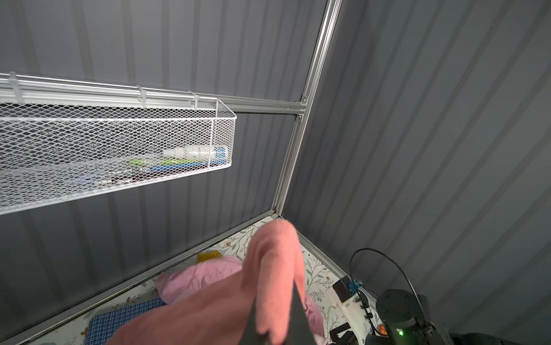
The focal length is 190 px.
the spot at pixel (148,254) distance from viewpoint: 54.8 centimeters
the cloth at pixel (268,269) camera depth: 7.9 centimeters
